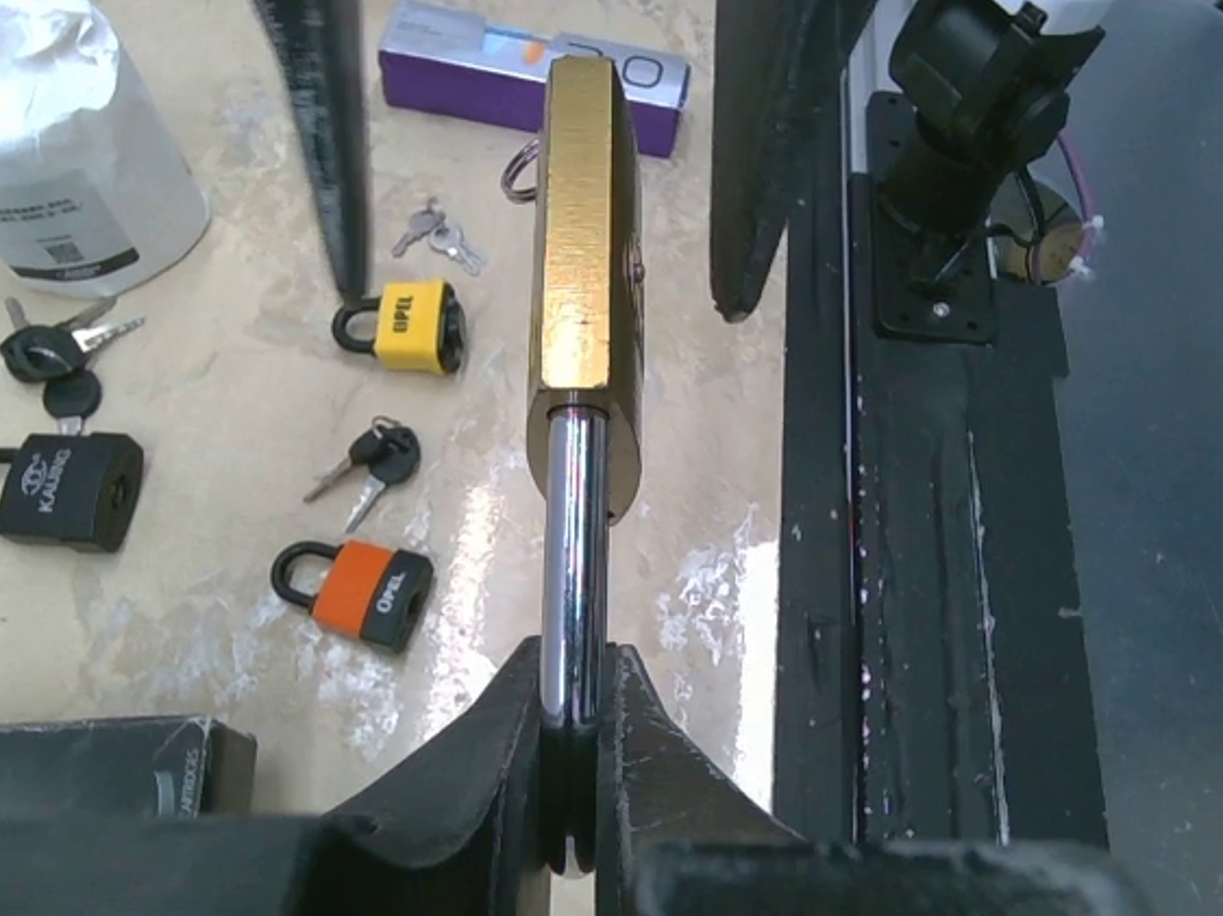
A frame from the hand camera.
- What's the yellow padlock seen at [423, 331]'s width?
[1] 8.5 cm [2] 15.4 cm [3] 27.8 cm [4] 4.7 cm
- [4] 4.7 cm
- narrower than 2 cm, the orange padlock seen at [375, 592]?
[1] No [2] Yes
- [1] No
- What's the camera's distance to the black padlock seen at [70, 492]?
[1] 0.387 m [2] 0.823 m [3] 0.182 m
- [1] 0.387 m
